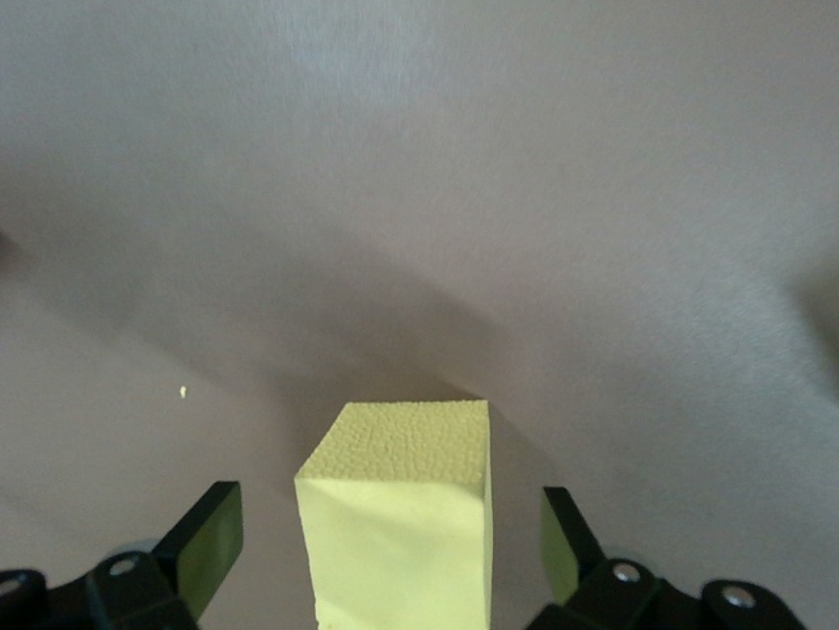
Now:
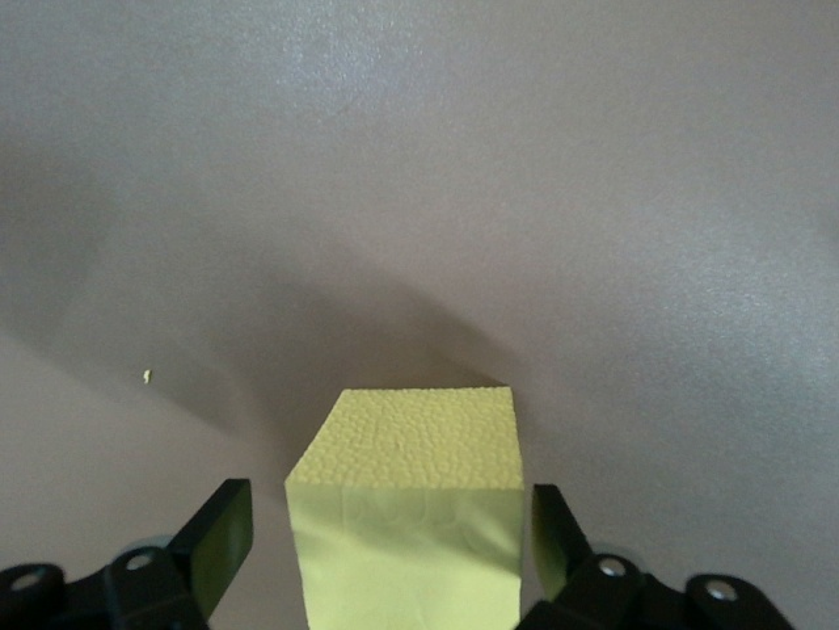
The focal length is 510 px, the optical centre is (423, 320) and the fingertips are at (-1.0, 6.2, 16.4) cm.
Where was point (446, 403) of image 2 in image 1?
[431, 414]
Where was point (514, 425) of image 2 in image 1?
[484, 433]
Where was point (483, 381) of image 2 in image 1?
[465, 395]
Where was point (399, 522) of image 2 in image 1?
[385, 513]
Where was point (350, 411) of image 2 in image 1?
[351, 421]
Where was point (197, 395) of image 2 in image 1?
[225, 406]
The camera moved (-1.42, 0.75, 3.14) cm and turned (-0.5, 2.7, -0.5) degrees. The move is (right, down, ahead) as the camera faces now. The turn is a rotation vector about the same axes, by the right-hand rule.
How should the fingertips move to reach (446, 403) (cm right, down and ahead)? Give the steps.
In image 1: (431, 414)
Lens distortion: small
Without the rotation = (431, 414) rotated by (0.5, -2.7, 0.5) degrees = (406, 409)
Shift in x = 406 - 446 = -40 px
Pixels from centre = 406 - 423 = -17 px
Depth = (focal length * move right - pixels from centre * move ahead) / shift = (510 * (-1.42) - (-17) * 3.14) / (-40) = (-724.2 - (-53.38)) / (-40) = -670.82 / (-40) = 16.8 cm
Right of the camera = (x - centre x) * depth / focal length = (446 - 423) * 16.8 / 510 = 0.8 cm
Down from the camera = (y - centre y) * depth / focal length = (403 - 320) * 16.8 / 510 = 2.7 cm
From the fingertips = (right, down, depth) - fingertips = (0.8, 2.7, 16.8) - (-1.0, 6.2, 16.4) = (1.8, -3.5, 0.4) cm
Between the fingers? no
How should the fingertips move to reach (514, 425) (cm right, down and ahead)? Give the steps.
In image 1: (484, 433)
Lens distortion: small
Without the rotation = (484, 433) rotated by (0.5, -2.7, 0.5) degrees = (459, 428)
Shift in x = 459 - 514 = -55 px
Pixels from centre = 459 - 423 = 36 px
Depth = (focal length * move right - pixels from centre * move ahead) / shift = (510 * (-1.42) - 36 * 3.14) / (-55) = (-724.2 - 113.04) / (-55) = -837.24 / (-55) = 15.2 cm
Right of the camera = (x - centre x) * depth / focal length = (514 - 423) * 15.2 / 510 = 2.7 cm
Down from the camera = (y - centre y) * depth / focal length = (425 - 320) * 15.2 / 510 = 3.1 cm
From the fingertips = (right, down, depth) - fingertips = (2.7, 3.1, 15.2) - (-1.0, 6.2, 16.4) = (3.7, -3.1, -1.2) cm
Between the fingers? no
